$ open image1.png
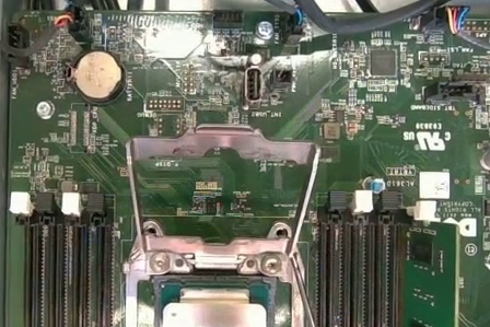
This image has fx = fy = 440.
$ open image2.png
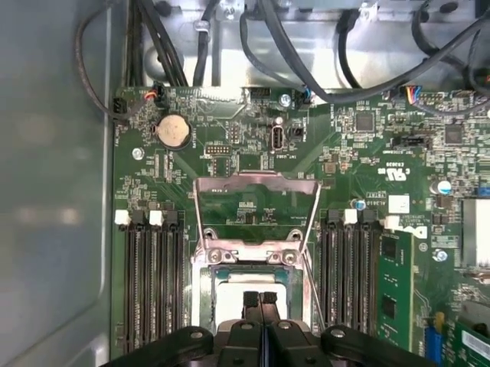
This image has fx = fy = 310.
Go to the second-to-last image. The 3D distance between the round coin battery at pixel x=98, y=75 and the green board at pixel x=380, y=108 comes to 0.12m.
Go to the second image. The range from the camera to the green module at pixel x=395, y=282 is 0.17m.
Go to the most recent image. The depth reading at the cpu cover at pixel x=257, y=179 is 0.19m.
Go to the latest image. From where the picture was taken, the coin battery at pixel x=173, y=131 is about 0.19m away.
